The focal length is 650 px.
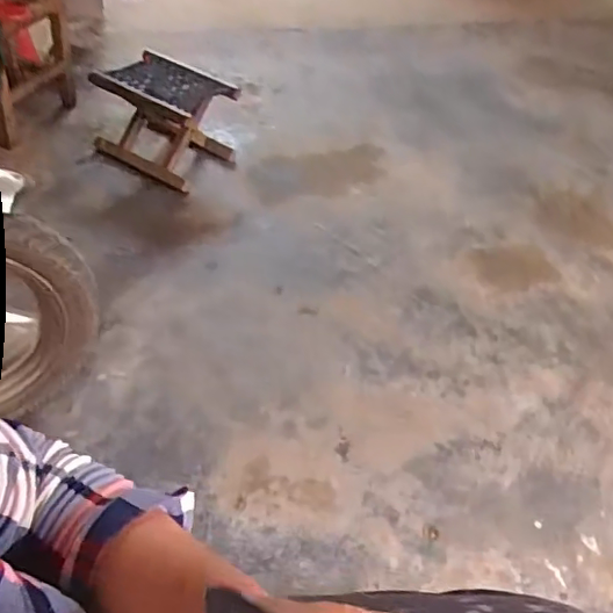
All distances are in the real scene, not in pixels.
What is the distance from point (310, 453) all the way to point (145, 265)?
0.536 m

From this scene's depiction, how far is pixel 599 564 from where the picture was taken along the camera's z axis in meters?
0.997

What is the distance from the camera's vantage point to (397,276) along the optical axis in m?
1.409

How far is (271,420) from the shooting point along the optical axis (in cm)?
112.2

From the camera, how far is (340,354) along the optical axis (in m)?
1.211

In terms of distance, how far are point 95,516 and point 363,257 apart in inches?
43.68

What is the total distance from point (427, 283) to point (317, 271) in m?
0.238

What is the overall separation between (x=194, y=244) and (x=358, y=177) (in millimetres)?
503

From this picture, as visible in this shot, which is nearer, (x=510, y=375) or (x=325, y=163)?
(x=510, y=375)

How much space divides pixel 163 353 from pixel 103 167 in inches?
26.11

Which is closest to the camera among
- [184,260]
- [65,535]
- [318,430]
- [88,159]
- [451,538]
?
[65,535]

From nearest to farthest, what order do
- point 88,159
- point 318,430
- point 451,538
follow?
point 451,538 → point 318,430 → point 88,159

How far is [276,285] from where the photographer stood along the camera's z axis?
1.356m

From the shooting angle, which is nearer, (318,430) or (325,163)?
(318,430)

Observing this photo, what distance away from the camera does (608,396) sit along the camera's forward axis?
1256 millimetres

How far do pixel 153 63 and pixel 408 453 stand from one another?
1169 mm

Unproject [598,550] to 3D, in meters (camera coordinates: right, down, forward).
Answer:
(0.453, 0.379, 1.009)

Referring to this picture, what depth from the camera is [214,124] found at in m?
1.741

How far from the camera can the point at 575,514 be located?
104.0cm

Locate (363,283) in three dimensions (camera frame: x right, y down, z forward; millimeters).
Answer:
(124, -49, 1400)

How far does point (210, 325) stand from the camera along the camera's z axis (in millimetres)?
1219

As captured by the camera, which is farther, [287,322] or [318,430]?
[287,322]

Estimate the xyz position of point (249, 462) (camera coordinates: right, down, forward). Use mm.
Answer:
(-94, 255, 1064)
